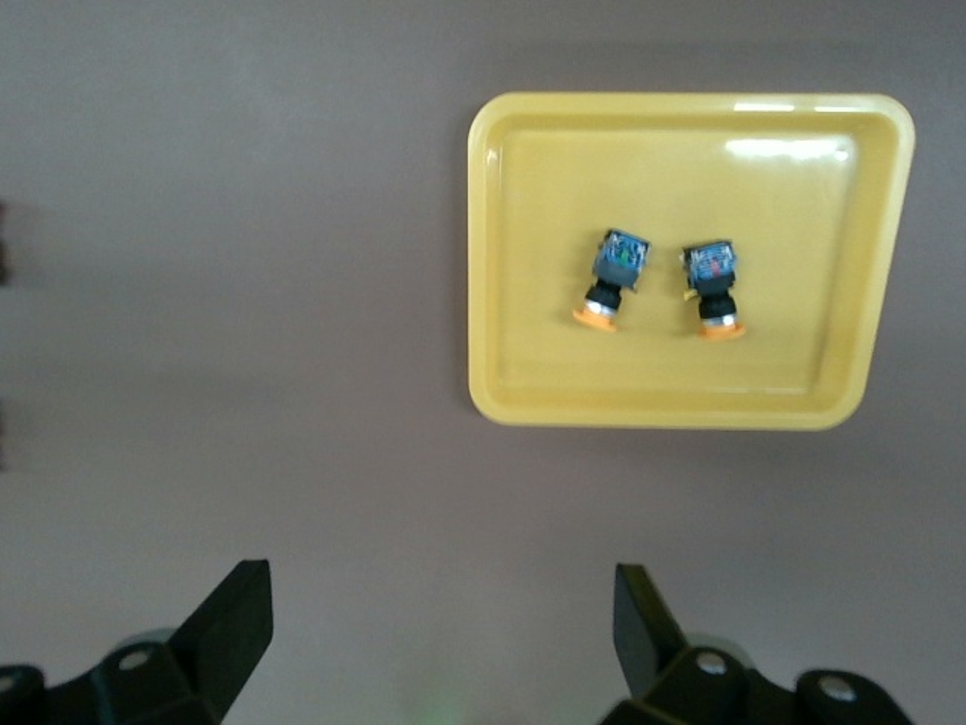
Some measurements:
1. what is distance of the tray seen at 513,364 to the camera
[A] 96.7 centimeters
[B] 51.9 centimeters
B
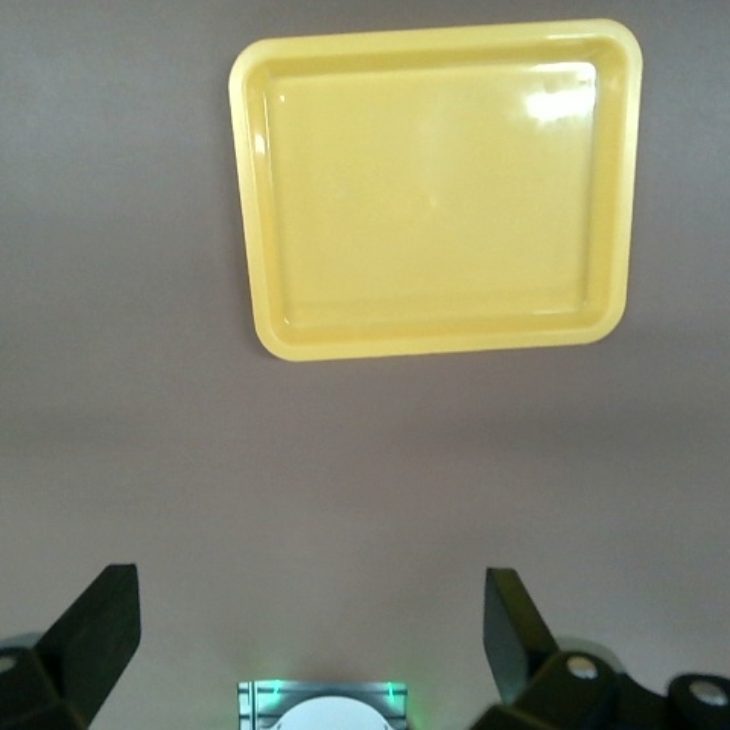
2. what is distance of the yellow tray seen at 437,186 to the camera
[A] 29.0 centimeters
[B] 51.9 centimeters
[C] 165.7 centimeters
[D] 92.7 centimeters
B
